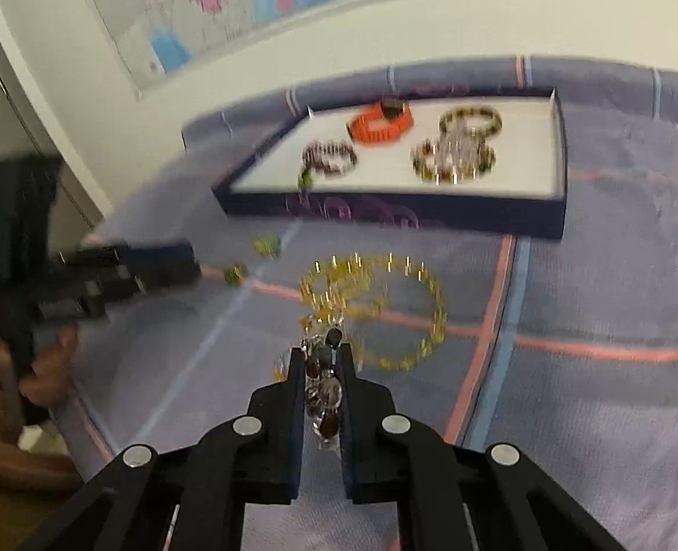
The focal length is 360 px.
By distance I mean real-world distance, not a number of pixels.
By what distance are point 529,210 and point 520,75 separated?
0.252 meters

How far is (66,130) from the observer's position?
1027mm

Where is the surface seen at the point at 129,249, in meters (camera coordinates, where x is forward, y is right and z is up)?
(0.240, -0.162, 0.020)

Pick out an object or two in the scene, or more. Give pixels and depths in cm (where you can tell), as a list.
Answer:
- yellow bead necklace [373, 311]
- clear-and-amber bead bracelet [325, 390]
- dark blue tray [562, 148]: 20.0 cm

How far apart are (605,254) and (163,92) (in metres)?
0.826

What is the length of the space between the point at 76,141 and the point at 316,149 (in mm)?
1300

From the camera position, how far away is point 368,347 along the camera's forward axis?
17.9 cm

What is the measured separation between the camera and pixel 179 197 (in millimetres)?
419

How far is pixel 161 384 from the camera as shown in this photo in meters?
0.206

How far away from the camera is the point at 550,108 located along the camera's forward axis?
26.9 cm

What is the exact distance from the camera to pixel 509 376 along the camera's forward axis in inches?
5.57

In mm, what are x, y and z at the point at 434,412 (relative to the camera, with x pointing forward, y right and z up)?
(143, 42, -59)

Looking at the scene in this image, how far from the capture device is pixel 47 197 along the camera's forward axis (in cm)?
17.9

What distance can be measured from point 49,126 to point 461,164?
5.098 ft

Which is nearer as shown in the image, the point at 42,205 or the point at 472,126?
the point at 42,205

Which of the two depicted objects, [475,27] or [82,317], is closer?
[82,317]

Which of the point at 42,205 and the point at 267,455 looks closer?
the point at 267,455

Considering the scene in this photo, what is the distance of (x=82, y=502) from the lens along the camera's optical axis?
4.2 cm
